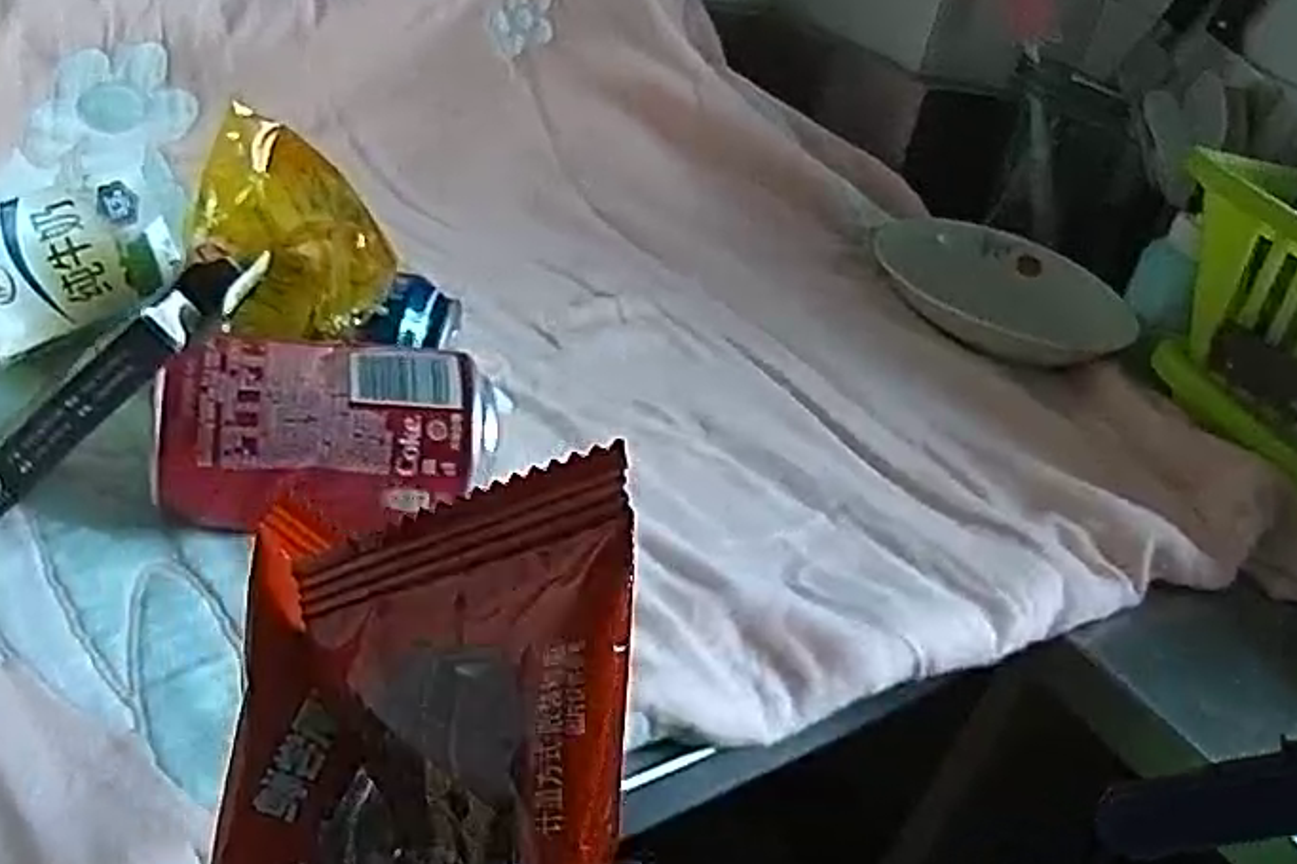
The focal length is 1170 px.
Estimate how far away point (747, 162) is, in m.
0.708
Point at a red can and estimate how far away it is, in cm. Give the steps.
Position in the image: (376, 424)
Opposite edges: (158, 427), (487, 450)
Apparent size = sqrt((487 - 158)^2 + (450 - 427)^2) = 330 px
True size ≈ 10.8 cm
Distance = focal length * true size / apparent size = 1170 * 10.8 / 330 = 38.3 cm
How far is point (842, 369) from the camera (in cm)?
59.7
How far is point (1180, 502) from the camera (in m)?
0.552
